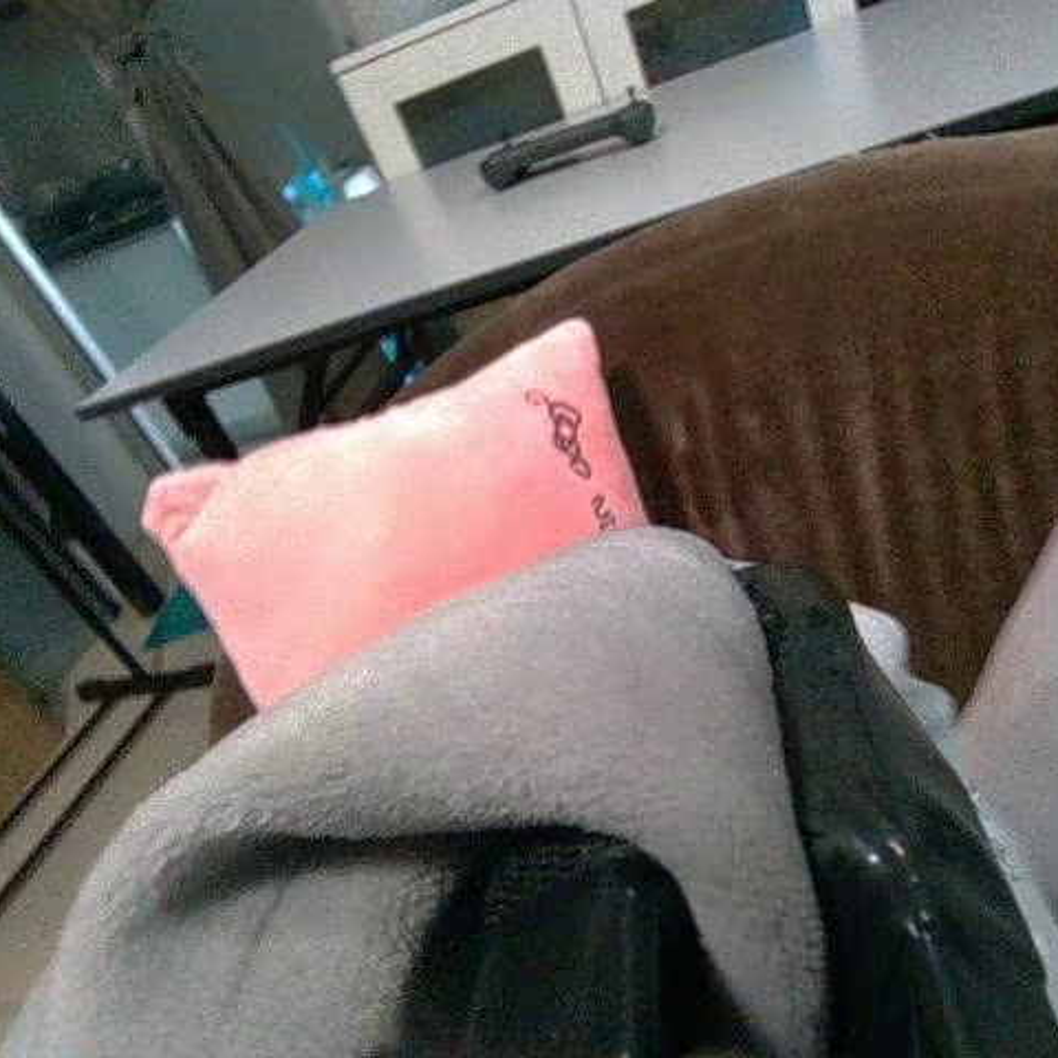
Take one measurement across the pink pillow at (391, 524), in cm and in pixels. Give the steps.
Real size ≈ 25.3 cm
Opposite edges: (198, 599), (618, 438)
Apparent size = √((618 - 198)² + (599 - 438)²) = 450 px
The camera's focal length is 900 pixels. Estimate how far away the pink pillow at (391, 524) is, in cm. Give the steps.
Distance = focal length × real size / apparent size = 900 × 25.3 / 450 = 50.6 cm
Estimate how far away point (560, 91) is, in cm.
125.2
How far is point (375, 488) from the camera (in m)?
0.488
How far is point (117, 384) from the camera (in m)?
0.876
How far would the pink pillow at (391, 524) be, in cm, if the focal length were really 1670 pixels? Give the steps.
Distance = focal length × real size / apparent size = 1670 × 25.3 / 450 = 93.9 cm
